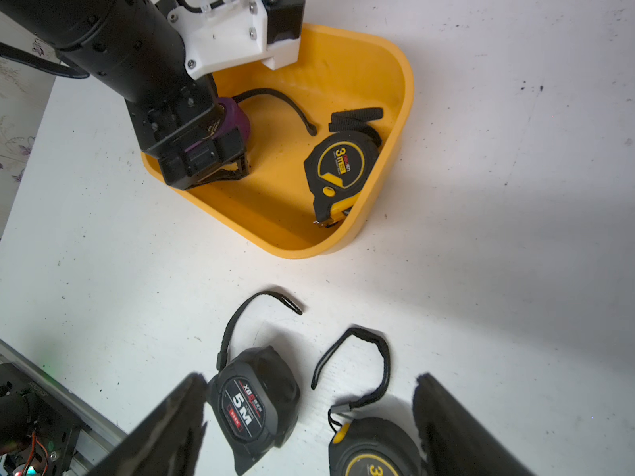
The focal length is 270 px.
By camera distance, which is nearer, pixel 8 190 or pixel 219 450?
pixel 219 450

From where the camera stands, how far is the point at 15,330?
1.260ft

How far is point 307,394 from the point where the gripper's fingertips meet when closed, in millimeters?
152

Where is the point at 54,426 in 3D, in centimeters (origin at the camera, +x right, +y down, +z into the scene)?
(-31.6, 21.1, 30.5)

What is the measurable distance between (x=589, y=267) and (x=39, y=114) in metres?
0.862

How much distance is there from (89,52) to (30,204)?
0.465 m

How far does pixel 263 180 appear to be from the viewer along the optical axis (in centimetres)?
27.9

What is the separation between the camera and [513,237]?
20.1cm

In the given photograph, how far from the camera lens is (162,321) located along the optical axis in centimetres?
29.3

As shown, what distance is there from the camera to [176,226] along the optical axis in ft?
1.026

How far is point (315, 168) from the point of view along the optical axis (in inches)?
8.81

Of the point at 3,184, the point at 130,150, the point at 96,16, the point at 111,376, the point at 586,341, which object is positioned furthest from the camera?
the point at 3,184

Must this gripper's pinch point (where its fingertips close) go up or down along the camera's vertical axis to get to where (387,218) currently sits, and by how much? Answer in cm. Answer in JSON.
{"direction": "up", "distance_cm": 6.6}

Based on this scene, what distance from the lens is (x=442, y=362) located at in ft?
0.659

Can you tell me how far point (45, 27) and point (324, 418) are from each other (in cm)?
29.4

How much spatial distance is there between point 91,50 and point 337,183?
0.565 feet

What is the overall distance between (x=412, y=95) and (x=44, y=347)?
0.533 meters

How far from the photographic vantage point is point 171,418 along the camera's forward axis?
7.1 centimetres

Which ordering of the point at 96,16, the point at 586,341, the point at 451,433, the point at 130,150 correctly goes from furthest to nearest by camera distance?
1. the point at 130,150
2. the point at 586,341
3. the point at 96,16
4. the point at 451,433

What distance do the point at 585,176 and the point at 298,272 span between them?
0.223 meters

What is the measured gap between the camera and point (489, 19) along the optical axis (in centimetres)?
23.6

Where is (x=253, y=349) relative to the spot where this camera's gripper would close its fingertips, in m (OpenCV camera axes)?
(-0.051, 0.037, 0.128)

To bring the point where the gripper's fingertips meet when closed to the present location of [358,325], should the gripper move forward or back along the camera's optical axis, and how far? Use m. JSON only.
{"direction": "forward", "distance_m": 0.129}

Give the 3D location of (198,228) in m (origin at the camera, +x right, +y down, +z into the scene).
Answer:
(-0.138, -0.010, 0.301)

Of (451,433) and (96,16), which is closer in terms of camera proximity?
(451,433)

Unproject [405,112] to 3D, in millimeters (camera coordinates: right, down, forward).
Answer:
(57, -76, 177)
